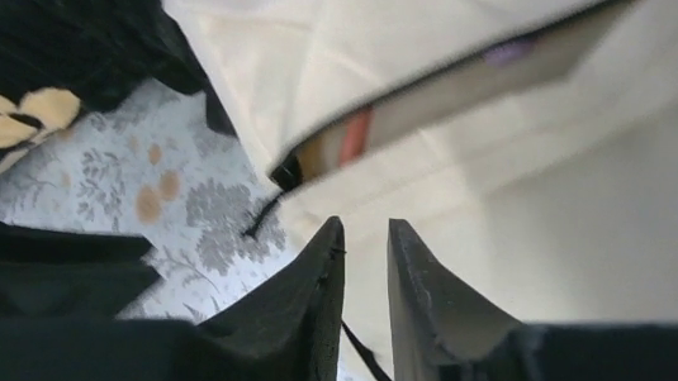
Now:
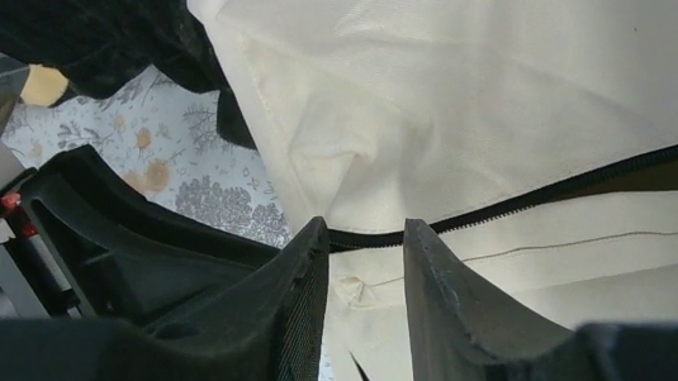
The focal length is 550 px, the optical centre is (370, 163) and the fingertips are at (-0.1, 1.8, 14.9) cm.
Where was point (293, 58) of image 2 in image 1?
[243, 28]
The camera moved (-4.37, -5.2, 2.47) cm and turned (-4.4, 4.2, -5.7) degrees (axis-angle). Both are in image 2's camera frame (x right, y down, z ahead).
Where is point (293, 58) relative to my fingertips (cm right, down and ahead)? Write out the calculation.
Same point in image 1: (243, 28)
Lens distortion: small
With the camera's turn undone = (243, 28) rotated by (4.4, -4.2, 5.7) degrees = (213, -35)
Parallax in y = -35 - 58 = -93 px
Pixels from centre = -35 - 163 = -198 px
Depth = (focal length × move down - pixels from centre × move ahead) / parallax = (550 × (-5.2) - (-198) × 2.47) / (-93) = (-2860 - (-489.06)) / (-93) = -2370.94 / (-93) = 25.5 cm
Right of the camera = (x - centre x) × depth / focal length = (293 - 370) × 25.5 / 550 = -3.6 cm
Down from the camera = (y - centre y) × depth / focal length = (58 - 163) × 25.5 / 550 = -4.9 cm
Offset = (right, down, depth) - fingertips = (-3.6, -4.9, 25.5) - (-0.1, 1.8, 14.9) = (-3.5, -6.7, 10.6) cm
Is that point where the fingertips would close? no
